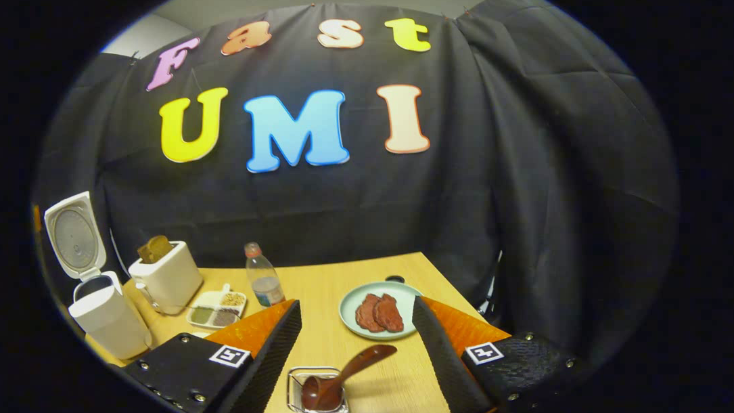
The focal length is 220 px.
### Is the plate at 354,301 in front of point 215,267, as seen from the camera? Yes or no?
Yes.

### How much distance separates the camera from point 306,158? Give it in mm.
Estimated at 706 mm.

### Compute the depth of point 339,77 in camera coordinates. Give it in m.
Depth: 0.669 m.

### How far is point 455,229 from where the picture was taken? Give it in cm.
Depth: 80.0 cm.

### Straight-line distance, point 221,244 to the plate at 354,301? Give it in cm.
My estimate is 57.6 cm.

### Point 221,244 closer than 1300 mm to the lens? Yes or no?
Yes.

